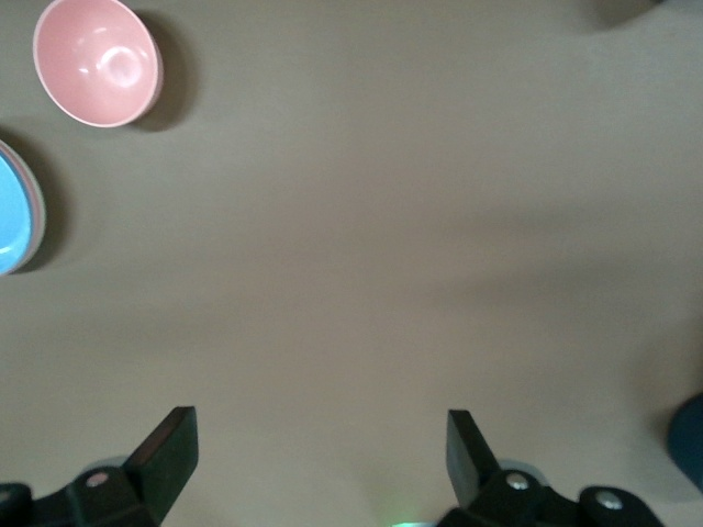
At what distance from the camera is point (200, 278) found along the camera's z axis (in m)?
0.575

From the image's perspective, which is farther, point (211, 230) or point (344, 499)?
point (344, 499)

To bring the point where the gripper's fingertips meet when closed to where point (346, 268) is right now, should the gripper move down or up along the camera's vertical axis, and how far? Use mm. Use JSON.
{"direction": "up", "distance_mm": 56}

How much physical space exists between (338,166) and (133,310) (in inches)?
13.82

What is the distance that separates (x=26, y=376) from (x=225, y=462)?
323mm

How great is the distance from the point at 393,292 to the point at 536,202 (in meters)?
0.214

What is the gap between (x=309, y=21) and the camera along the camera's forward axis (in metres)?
0.487

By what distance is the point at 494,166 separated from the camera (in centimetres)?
52.2

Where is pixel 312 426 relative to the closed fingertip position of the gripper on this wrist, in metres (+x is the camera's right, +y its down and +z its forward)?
(-0.052, 0.181, 0.469)

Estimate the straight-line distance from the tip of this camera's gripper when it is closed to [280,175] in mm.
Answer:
415

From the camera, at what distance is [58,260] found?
1.895ft

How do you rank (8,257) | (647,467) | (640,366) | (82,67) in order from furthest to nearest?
(647,467) > (640,366) > (8,257) > (82,67)

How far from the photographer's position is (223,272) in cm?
57.0

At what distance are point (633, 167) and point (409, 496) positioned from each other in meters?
0.565

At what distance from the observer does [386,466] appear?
64.7cm

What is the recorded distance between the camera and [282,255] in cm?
56.0

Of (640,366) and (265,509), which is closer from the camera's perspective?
(640,366)

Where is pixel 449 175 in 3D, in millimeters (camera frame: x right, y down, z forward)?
(118, -112, 526)

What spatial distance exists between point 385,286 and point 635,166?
0.341 m

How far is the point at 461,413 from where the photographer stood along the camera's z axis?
0.139 m

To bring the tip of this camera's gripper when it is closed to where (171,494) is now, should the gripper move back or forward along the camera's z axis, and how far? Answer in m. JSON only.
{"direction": "back", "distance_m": 0.034}

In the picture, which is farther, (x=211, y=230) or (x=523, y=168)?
(x=211, y=230)

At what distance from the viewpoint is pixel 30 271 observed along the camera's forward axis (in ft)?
1.915

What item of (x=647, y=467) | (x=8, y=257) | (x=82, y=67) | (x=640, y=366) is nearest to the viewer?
(x=82, y=67)

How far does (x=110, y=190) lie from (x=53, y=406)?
357 millimetres

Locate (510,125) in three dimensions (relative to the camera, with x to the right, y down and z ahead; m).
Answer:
(0.187, -0.168, 0.508)

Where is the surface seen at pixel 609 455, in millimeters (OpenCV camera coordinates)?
(379, 283, 627)
